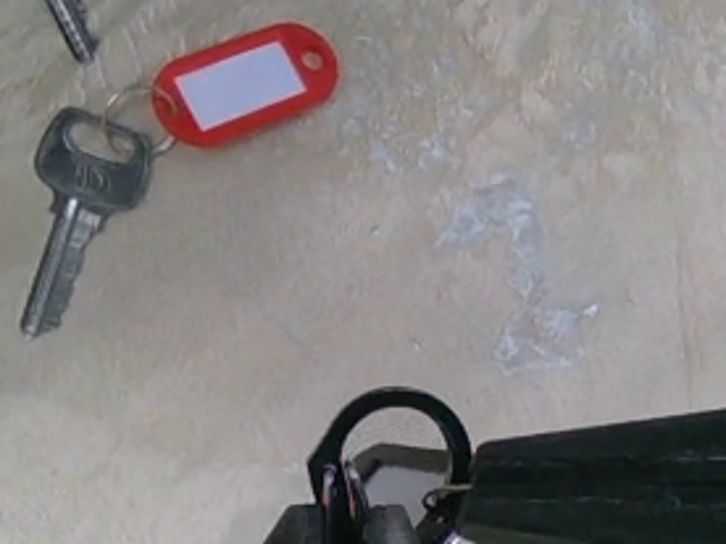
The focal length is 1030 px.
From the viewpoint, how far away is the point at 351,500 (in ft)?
0.46

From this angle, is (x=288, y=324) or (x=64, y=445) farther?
(x=288, y=324)

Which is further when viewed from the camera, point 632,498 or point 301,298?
point 301,298

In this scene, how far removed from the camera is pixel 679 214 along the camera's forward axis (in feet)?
1.02

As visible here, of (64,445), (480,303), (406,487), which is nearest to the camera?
(406,487)

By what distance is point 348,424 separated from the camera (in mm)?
147

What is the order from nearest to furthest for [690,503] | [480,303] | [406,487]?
[690,503] < [406,487] < [480,303]

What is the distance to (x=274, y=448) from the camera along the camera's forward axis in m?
0.25

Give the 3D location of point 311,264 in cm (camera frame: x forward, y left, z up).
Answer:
(26.0, 1.3, 0.2)

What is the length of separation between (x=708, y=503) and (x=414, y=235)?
166 mm

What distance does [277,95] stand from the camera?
0.25 meters

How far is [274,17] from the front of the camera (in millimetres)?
260

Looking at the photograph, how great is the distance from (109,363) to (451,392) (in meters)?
0.09

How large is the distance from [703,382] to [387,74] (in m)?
0.14

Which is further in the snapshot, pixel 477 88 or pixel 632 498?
pixel 477 88

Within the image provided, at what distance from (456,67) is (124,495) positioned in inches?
5.54

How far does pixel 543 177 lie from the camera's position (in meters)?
0.29

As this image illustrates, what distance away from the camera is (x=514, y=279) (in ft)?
0.93

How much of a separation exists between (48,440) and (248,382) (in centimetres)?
4.9

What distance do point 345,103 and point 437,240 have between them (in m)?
0.04

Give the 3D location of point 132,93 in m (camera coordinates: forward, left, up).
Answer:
(0.244, 0.053, 0.041)

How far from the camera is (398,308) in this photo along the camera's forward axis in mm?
269

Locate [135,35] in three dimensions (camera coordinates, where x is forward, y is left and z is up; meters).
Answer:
(0.246, 0.053, 0.055)
